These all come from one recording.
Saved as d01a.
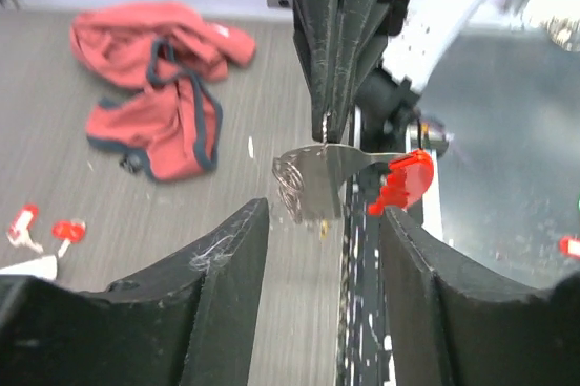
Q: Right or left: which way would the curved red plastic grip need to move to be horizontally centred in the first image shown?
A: left
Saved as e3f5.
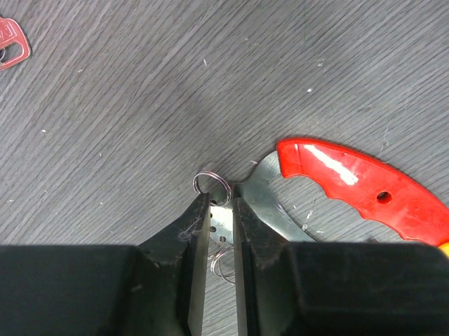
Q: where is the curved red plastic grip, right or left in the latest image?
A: right
